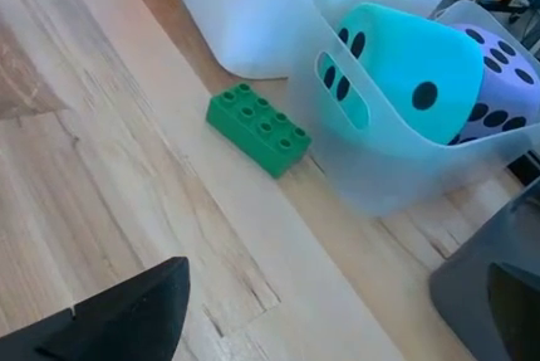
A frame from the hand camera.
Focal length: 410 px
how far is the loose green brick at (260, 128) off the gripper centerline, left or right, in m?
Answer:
left 0.037 metres
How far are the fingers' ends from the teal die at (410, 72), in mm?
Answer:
about 166 millimetres
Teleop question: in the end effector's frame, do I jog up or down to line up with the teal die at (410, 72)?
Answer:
up
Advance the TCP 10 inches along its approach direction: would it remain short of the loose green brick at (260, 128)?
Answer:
no
